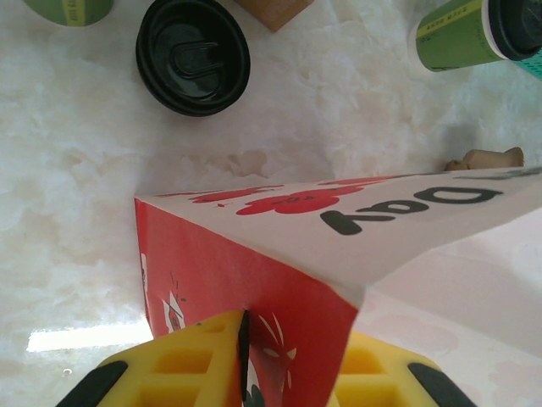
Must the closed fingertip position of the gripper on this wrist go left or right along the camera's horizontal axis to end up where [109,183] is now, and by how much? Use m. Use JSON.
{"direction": "left", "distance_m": 0.127}

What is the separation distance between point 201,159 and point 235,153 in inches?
1.30

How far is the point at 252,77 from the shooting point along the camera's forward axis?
0.315 m

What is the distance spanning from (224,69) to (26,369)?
0.285m

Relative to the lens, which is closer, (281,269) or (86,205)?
(281,269)

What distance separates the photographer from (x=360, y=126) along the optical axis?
0.376 meters

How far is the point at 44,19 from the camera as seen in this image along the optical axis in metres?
0.240

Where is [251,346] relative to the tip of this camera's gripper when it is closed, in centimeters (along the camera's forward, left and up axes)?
(-0.5, 0.4, -0.3)

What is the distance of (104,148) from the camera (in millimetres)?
265

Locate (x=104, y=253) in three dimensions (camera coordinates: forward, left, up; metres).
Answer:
(0.271, 0.132, -0.038)

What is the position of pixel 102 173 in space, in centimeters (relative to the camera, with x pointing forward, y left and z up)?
(26.6, 13.0, 2.6)

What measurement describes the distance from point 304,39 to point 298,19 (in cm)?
2.0

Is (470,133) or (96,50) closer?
(96,50)

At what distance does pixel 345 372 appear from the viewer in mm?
71

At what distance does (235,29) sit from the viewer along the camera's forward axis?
0.271 metres

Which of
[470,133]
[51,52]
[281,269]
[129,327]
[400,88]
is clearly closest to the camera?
[281,269]

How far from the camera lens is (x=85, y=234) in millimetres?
264

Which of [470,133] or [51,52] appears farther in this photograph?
[470,133]

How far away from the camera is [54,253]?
255mm

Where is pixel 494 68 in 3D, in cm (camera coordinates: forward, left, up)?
(47.2, -32.9, 19.8)

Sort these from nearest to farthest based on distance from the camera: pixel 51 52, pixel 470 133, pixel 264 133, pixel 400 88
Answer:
pixel 51 52 → pixel 264 133 → pixel 400 88 → pixel 470 133

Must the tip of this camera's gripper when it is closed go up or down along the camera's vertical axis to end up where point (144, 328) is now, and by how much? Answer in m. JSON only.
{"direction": "down", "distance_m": 0.073}

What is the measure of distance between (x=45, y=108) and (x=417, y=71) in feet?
1.310

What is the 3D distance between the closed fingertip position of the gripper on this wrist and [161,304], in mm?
139

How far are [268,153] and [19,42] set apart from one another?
0.211 meters

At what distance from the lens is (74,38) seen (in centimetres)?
24.9

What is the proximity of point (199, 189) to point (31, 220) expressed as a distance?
130 millimetres
